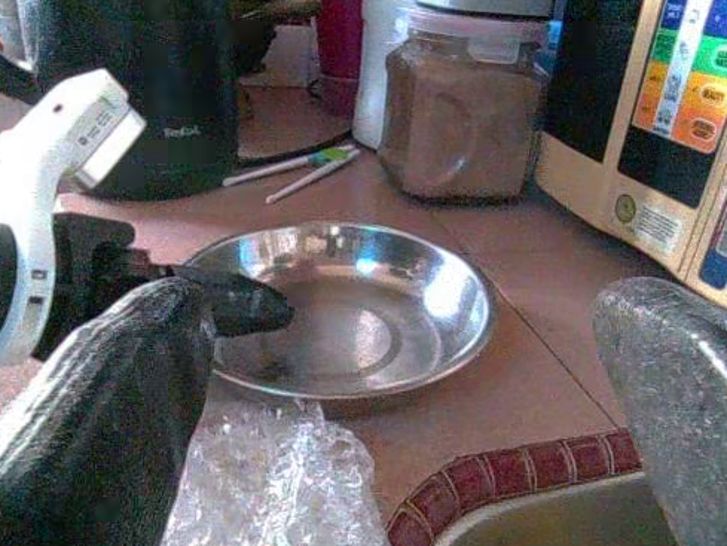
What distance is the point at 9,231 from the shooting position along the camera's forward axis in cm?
22.1

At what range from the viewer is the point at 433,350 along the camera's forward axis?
0.31 m

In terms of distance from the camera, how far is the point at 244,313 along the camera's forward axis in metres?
0.28

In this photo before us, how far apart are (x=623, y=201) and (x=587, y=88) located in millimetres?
90

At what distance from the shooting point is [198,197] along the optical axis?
47.6 centimetres

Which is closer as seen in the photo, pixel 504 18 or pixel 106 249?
pixel 106 249

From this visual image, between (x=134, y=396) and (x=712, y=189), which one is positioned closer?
(x=134, y=396)

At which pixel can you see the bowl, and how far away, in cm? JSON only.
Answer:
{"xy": [351, 307], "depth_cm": 34.3}

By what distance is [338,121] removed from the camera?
27.23 inches

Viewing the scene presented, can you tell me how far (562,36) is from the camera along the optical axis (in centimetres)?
44.6

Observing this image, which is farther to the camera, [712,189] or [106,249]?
[712,189]

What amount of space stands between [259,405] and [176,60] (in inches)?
11.34

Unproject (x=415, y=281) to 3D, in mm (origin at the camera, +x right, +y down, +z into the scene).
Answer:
(31, 5, 353)

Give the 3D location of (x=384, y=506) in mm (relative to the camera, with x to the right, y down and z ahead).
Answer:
(8, 90, 227)

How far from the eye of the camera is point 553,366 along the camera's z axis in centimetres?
30.8

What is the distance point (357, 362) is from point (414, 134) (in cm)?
22.4

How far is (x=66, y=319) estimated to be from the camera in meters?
0.23

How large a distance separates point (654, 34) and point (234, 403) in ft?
1.06
